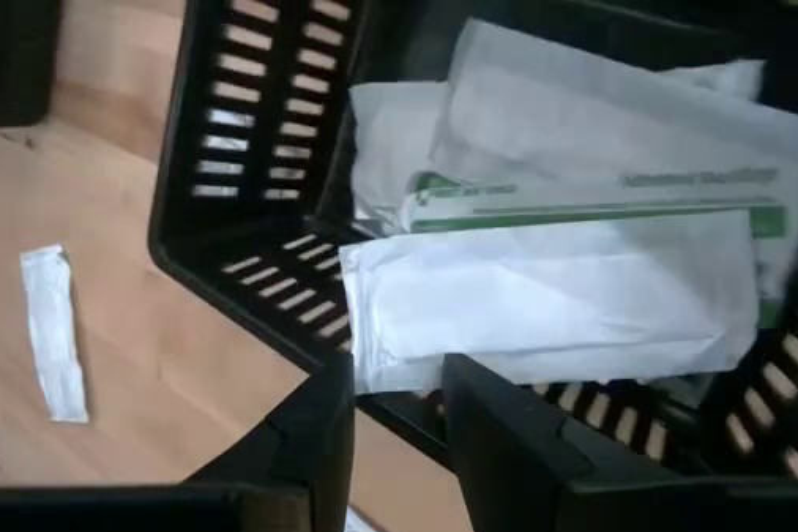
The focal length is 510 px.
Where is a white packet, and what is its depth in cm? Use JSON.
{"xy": [43, 262], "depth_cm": 25.2}
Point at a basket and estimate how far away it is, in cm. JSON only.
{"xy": [254, 207], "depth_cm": 15.0}
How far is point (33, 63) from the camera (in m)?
0.223
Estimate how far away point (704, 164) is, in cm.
10.5
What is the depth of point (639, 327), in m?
0.101
